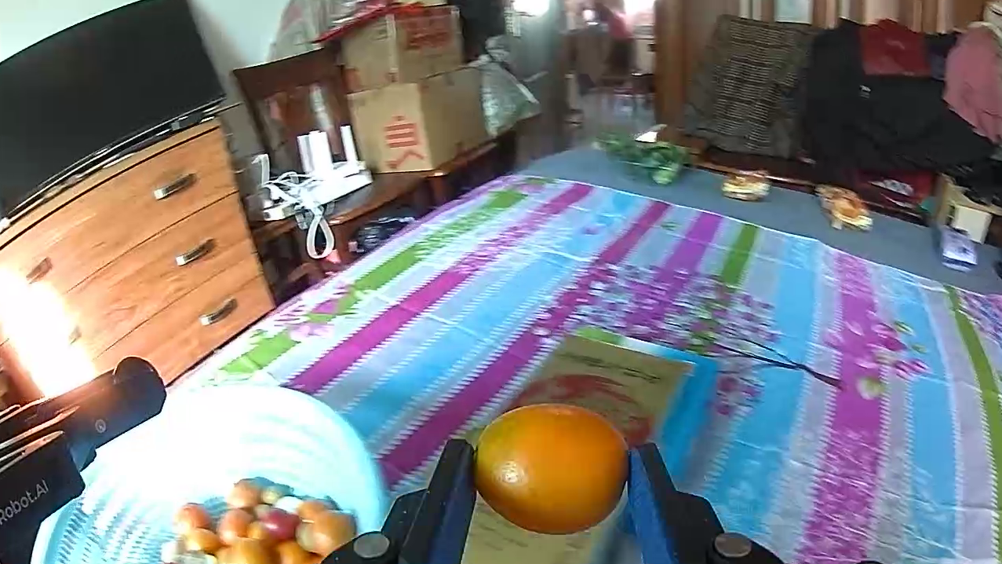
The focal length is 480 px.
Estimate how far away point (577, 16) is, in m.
2.62
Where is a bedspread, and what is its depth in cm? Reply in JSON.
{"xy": [908, 459], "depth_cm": 43.0}
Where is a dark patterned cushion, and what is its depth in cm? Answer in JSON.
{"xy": [751, 66], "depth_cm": 154.2}
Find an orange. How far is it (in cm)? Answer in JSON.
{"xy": [551, 466], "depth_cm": 10.9}
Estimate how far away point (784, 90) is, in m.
1.49
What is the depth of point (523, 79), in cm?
213.6
